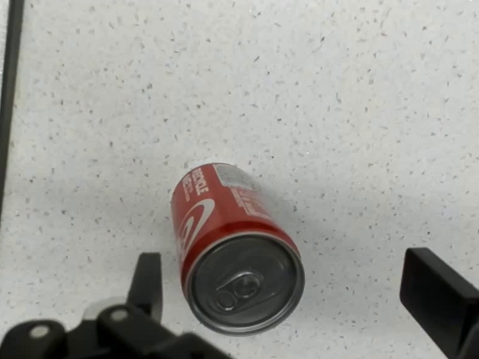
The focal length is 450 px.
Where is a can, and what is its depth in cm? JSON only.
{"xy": [238, 256], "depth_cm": 19.5}
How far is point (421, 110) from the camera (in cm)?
28.7
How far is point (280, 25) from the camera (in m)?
0.256
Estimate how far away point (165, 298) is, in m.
0.314
